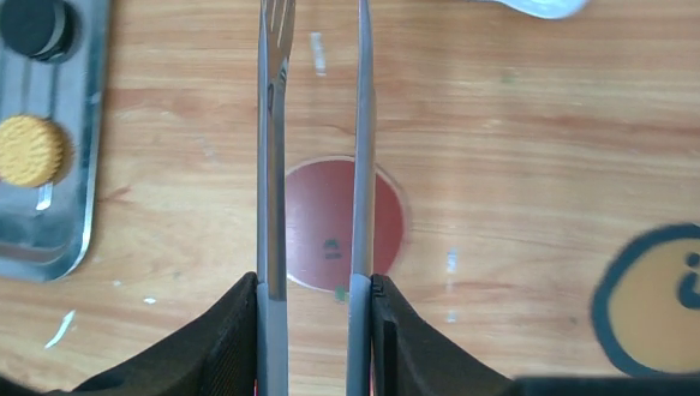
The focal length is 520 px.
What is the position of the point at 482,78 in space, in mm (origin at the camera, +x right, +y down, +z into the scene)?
(73, -66, 289)

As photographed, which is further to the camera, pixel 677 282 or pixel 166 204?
pixel 166 204

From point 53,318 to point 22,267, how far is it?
4.0 centimetres

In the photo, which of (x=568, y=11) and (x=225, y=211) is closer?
(x=568, y=11)

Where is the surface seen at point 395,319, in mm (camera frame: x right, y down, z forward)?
(9, 25, 106)

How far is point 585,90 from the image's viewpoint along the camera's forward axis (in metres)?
0.28

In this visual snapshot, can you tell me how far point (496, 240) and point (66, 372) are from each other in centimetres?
29.3

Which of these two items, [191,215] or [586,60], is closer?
[586,60]

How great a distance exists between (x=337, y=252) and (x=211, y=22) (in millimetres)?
162

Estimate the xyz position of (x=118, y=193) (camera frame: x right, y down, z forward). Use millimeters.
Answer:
(-151, -3, 333)

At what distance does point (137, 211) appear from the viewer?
1.082 feet

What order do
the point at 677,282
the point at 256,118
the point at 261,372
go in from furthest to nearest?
the point at 256,118 > the point at 677,282 > the point at 261,372

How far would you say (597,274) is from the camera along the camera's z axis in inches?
10.83

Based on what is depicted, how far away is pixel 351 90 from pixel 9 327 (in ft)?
0.94

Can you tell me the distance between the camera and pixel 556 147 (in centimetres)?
28.1

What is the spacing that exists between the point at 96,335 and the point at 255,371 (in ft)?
0.84

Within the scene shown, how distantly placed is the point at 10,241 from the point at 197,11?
203 mm

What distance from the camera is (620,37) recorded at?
27.6 centimetres

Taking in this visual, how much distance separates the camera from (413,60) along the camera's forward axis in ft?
0.97

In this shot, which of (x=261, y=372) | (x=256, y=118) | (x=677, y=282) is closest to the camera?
(x=261, y=372)

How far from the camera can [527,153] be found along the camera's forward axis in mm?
283

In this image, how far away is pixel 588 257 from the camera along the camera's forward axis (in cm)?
27.6

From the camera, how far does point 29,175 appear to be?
1.085ft
